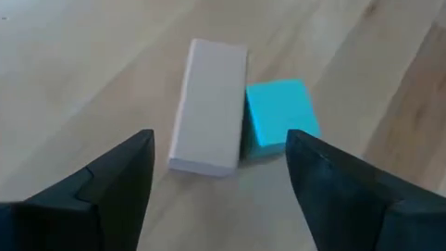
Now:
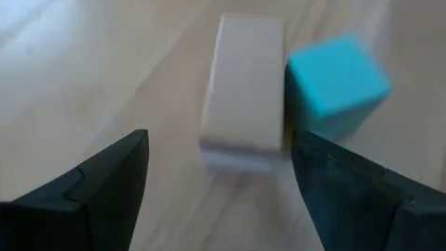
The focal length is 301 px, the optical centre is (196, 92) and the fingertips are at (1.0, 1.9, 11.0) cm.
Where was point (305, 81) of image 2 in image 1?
[254, 116]
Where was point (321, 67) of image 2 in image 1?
[270, 105]
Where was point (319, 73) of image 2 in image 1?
[268, 110]
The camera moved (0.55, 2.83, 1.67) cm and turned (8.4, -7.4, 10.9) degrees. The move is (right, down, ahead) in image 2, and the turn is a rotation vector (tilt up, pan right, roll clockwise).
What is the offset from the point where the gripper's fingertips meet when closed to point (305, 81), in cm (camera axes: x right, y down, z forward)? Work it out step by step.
In image 1: (254, 116)
Lens distortion: small
With the camera's turn undone = (254, 116) rotated by (-8.4, 7.4, -10.9) degrees = (305, 147)
Disparity in y = 147 - 81 = 66 px
Pixels from centre = 147 - 92 = 55 px
Depth = (focal length * move down - pixels from centre * move ahead) / disparity = (301 * 2.83 - 55 * 1.67) / 66 = (851.83 - 91.85) / 66 = 759.98 / 66 = 11.5 cm
Right of the camera = (x - centre x) * depth / focal length = (305 - 196) * 11.5 / 301 = 4.2 cm
Down from the camera = (y - centre y) * depth / focal length = (81 - 92) * 11.5 / 301 = -0.4 cm
Offset = (right, down, depth) - fingertips = (4.2, -0.4, 11.5) - (1.0, 1.9, 11.0) = (3.2, -2.3, 0.5) cm
Between the fingers? no
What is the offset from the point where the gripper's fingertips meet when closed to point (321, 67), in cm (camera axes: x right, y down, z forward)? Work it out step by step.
In image 1: (270, 105)
Lens distortion: small
With the camera's turn undone = (270, 105) rotated by (-8.4, 7.4, -10.9) degrees = (320, 132)
Disparity in y = 132 - 67 = 65 px
Pixels from centre = 132 - 92 = 40 px
Depth = (focal length * move down - pixels from centre * move ahead) / disparity = (301 * 2.83 - 40 * 1.67) / 65 = (851.83 - 66.8) / 65 = 785.03 / 65 = 12.1 cm
Right of the camera = (x - centre x) * depth / focal length = (321 - 196) * 12.1 / 301 = 5.0 cm
Down from the camera = (y - centre y) * depth / focal length = (67 - 92) * 12.1 / 301 = -1.0 cm
Offset = (right, down, depth) - fingertips = (5.0, -1.0, 12.1) - (1.0, 1.9, 11.0) = (4.0, -2.9, 1.1) cm
Between the fingers? no
